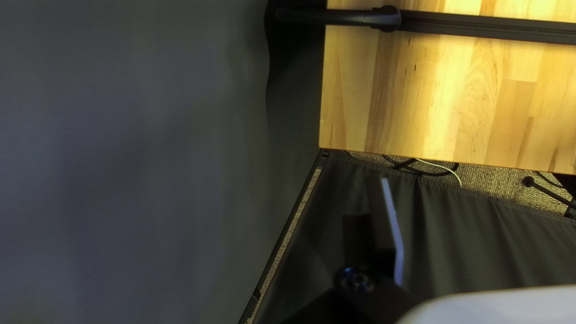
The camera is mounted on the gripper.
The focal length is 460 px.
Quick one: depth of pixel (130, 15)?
0.361 m
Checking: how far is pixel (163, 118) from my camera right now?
0.419 m
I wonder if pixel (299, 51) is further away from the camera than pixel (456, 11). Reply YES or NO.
YES
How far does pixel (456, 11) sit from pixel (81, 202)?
0.384 m
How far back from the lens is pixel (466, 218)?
1.050 m
